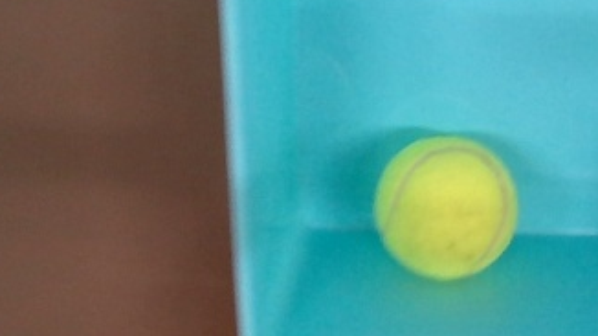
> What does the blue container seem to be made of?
It seems to be made of smooth plastic.
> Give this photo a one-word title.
Corner
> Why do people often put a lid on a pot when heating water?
A lid keeps the heat in, so the water boils sooner.
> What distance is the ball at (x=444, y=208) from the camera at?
about 30.9 centimeters
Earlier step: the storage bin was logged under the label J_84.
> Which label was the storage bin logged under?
The storage bin was logged under the label J_84.
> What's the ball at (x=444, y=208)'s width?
about 6.6 centimeters
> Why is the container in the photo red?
It isn't red, it's turquoise blue.
